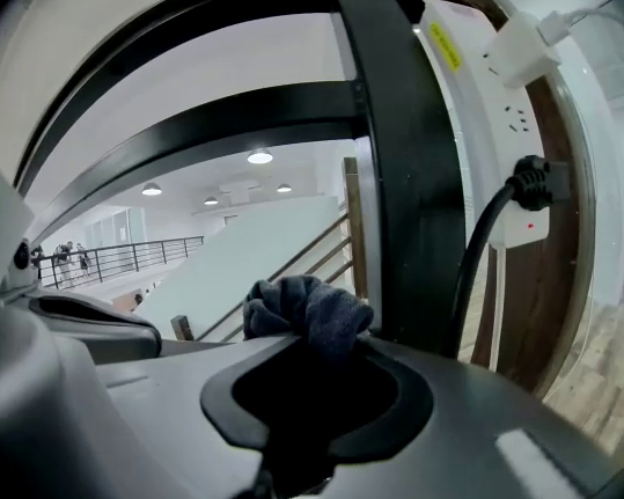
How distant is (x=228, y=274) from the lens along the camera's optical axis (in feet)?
5.251

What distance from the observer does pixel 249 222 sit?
5.075 ft

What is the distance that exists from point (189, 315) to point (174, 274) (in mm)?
477

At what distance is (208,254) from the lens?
1.599 metres

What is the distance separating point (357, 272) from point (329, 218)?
531mm

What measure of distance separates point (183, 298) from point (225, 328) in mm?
581

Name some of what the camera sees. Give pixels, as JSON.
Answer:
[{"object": "bunched cloth", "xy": [302, 309]}]

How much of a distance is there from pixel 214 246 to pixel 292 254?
777mm

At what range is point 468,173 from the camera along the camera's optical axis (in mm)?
1788

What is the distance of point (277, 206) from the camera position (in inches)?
59.90

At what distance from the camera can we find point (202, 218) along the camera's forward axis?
7.518m

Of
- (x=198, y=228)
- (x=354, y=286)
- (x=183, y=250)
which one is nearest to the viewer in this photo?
(x=354, y=286)

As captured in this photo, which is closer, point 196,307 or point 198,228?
point 196,307

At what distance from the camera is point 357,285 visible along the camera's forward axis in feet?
4.794

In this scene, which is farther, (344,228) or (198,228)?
(198,228)

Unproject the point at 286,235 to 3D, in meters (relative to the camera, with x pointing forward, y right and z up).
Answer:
(1.534, -0.227, 0.123)

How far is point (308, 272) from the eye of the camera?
153.4cm

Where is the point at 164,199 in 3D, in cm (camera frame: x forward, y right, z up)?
(532.1, -549.5, 181.3)
